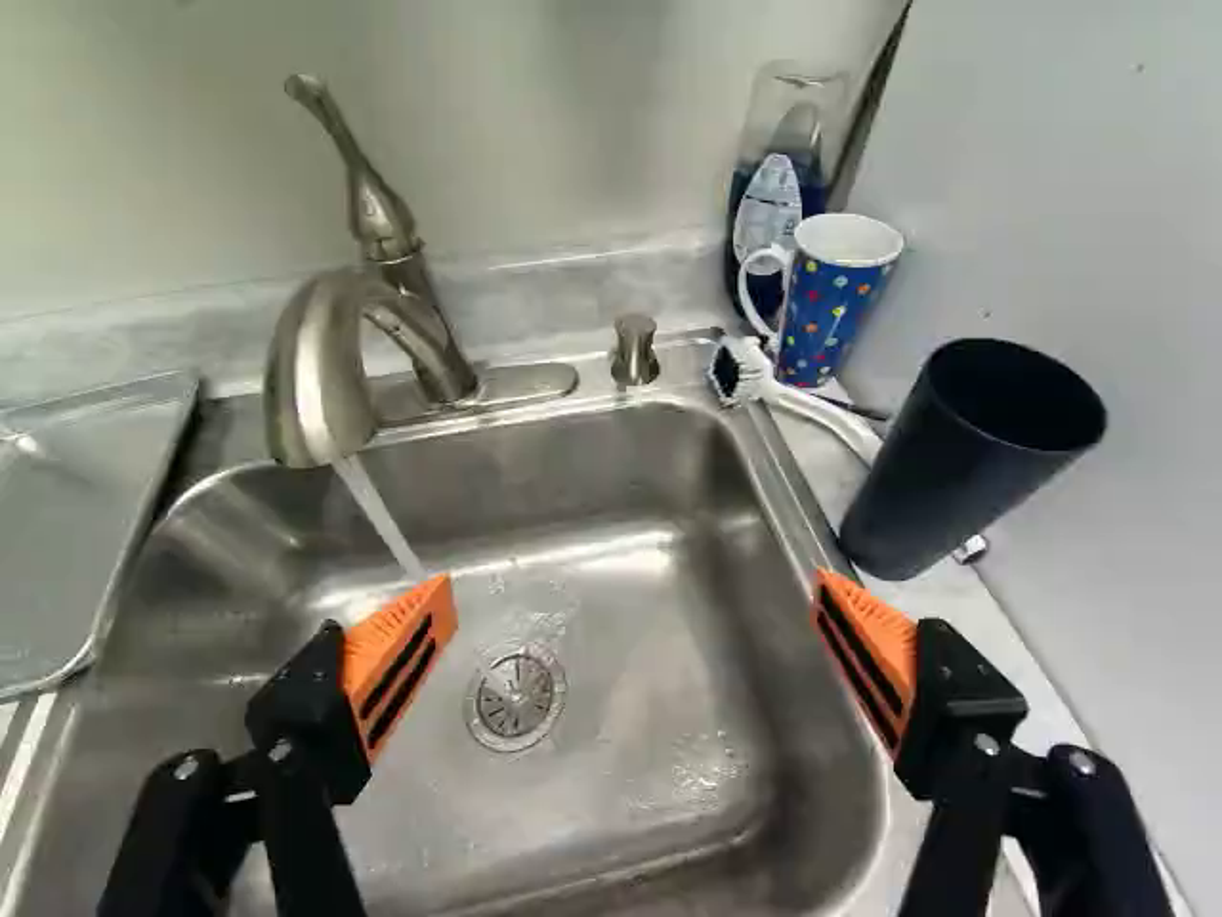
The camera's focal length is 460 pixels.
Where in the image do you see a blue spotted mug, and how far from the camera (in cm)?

(833, 302), 39.2 cm

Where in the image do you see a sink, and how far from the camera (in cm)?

(650, 574), 57.5 cm

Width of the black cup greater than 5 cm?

yes

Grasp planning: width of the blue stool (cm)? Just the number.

not visible

